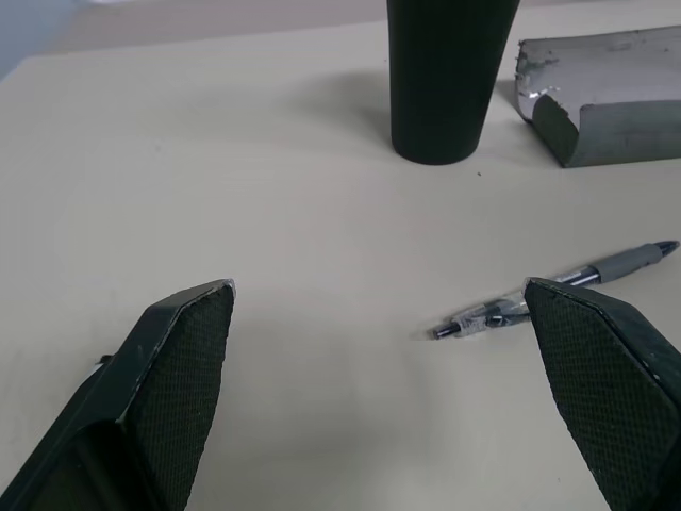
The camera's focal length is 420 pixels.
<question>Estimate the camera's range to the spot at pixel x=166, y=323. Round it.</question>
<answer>Approximately 7 centimeters.</answer>
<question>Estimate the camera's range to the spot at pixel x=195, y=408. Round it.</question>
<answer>Approximately 8 centimeters.</answer>
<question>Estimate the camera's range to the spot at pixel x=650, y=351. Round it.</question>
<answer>Approximately 6 centimeters.</answer>
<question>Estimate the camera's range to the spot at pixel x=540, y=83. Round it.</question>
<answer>Approximately 32 centimeters.</answer>
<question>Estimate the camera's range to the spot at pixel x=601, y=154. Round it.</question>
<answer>Approximately 26 centimeters.</answer>
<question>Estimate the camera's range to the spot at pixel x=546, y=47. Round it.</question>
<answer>Approximately 30 centimeters.</answer>
